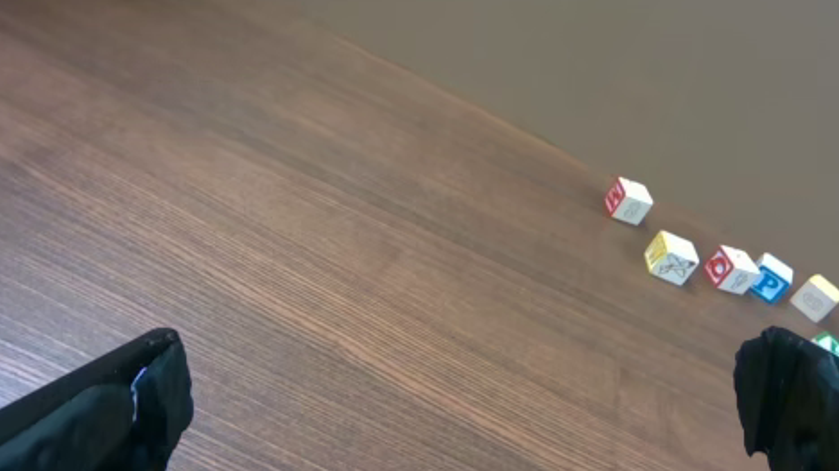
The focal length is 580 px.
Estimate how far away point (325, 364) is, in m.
0.290
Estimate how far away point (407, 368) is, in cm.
30.9
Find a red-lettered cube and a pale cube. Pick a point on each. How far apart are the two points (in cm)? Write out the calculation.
Red-lettered cube: pixel (626, 197), depth ≈ 53.8 cm
Pale cube: pixel (671, 253), depth ≈ 48.2 cm
Offset in the image plane ≈ 4.8 cm
Depth offset = 53.8 - 48.2 = 5.6 cm
Straight-line distance = sqrt(offset in the image plane^2 + depth offset^2) = sqrt(4.8^2 + 5.6^2) = 7.4 cm
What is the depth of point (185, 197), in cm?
34.4
